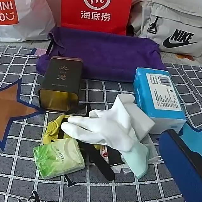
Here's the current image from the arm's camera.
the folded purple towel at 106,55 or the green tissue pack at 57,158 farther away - the folded purple towel
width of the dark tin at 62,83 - 7.7cm
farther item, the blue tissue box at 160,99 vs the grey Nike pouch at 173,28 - the grey Nike pouch
